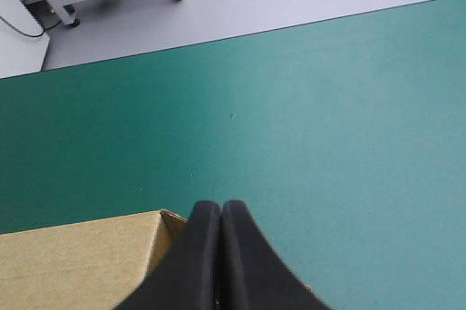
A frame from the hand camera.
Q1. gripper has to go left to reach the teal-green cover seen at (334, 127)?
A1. No

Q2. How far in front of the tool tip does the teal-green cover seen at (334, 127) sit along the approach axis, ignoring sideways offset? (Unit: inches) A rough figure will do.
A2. Approx. 14 in

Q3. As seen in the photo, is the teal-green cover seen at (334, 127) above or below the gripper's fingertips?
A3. Above

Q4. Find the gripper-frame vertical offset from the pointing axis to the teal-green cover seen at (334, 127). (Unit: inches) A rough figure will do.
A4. 4 in down

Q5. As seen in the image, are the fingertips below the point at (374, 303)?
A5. No

